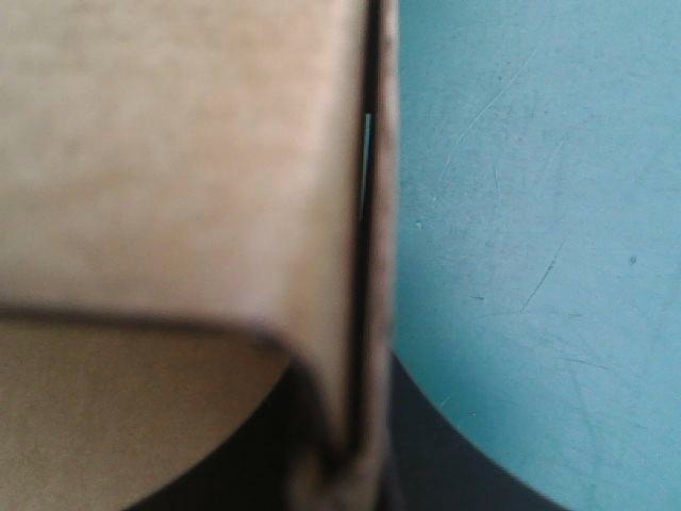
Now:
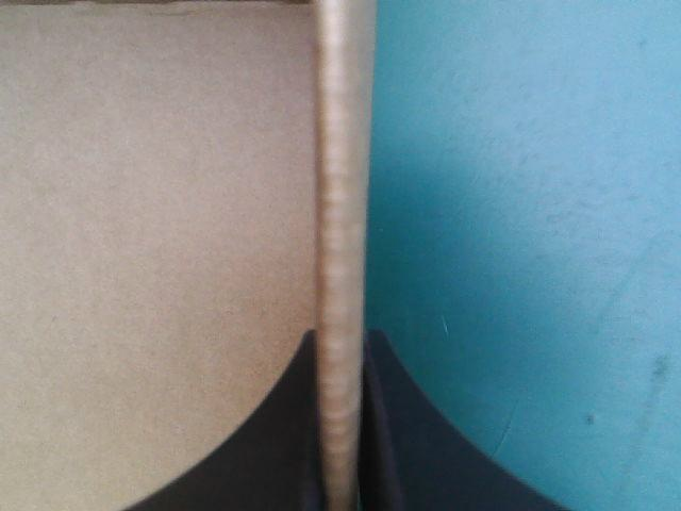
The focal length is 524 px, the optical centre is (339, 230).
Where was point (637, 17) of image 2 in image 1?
out of view
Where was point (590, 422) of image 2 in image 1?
[631, 261]
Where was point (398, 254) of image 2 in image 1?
[455, 104]
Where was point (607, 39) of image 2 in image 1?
out of view
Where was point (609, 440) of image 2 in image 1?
[649, 279]
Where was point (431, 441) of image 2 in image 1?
on the gripper
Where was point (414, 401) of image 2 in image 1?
on the gripper
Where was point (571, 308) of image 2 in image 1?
[622, 157]
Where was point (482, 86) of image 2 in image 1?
out of view
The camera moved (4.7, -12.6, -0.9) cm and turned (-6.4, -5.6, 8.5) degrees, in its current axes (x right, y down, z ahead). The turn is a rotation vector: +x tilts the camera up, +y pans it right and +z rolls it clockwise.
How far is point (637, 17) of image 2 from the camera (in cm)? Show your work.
Match in image 1: out of view, so can't triangulate
Depth by eye ≈ 25.3 cm
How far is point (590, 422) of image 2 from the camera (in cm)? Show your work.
Match in image 1: (631, 261)
Lens distortion: small
With the camera's turn undone = (631, 261) rotated by (6.4, 5.6, -8.5) degrees = (701, 152)
Shift in y = 152 − 422 = -270 px
Pixels from centre = 152 − 230 = -78 px
Depth = (focal length × move down − pixels from centre × move ahead) / shift = (524 × (-12.6) − (-78) × (-0.9)) / (-270) = (-6602.4 − 70.2) / (-270) = -6672.6 / (-270) = 24.7 cm
